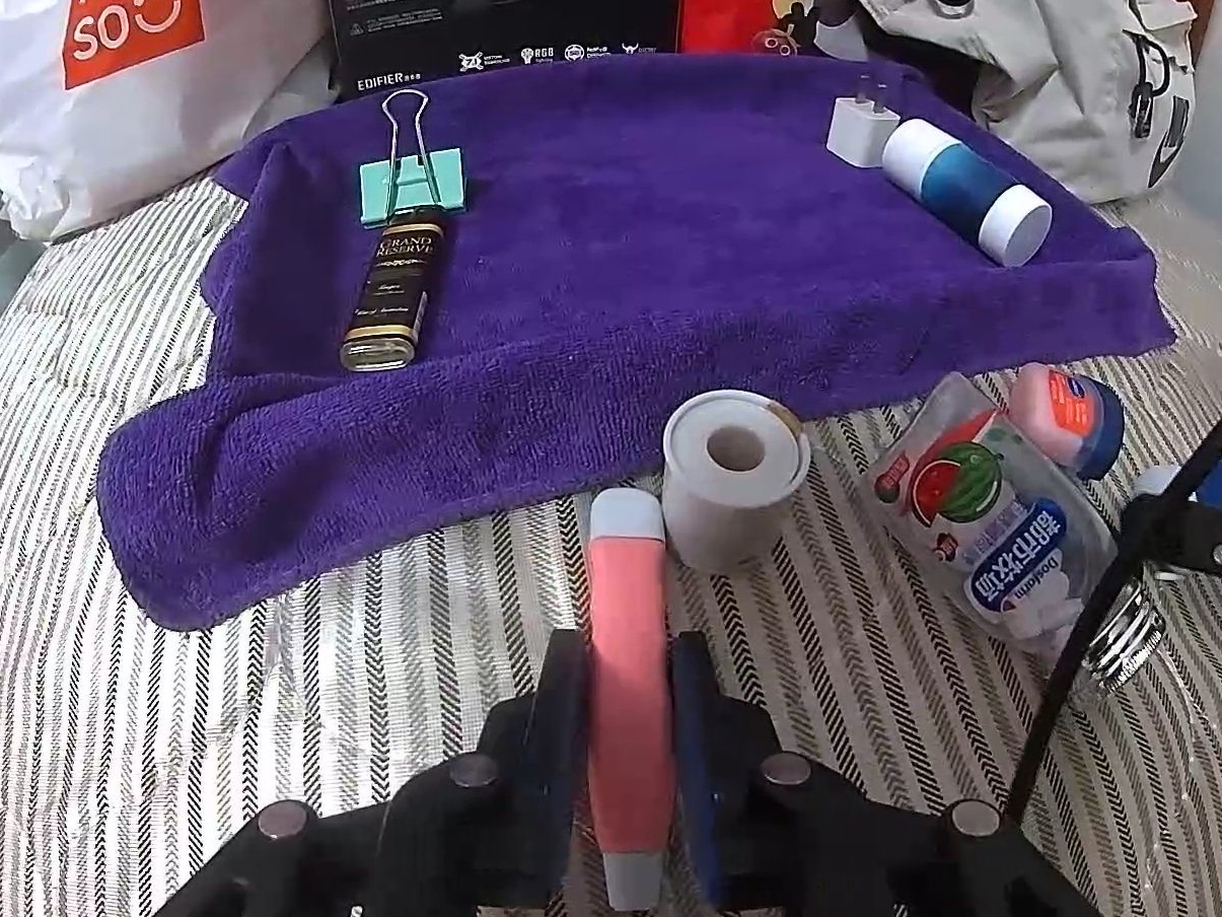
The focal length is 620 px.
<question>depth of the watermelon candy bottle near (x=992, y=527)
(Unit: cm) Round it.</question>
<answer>12 centimetres</answer>
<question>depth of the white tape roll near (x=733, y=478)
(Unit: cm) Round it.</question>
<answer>12 centimetres</answer>
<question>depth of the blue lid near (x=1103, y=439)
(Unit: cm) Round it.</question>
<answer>15 centimetres</answer>
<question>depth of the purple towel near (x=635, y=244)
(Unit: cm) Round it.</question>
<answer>20 centimetres</answer>
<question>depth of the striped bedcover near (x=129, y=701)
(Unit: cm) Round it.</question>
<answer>11 centimetres</answer>
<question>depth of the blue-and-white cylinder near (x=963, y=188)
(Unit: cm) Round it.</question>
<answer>20 centimetres</answer>
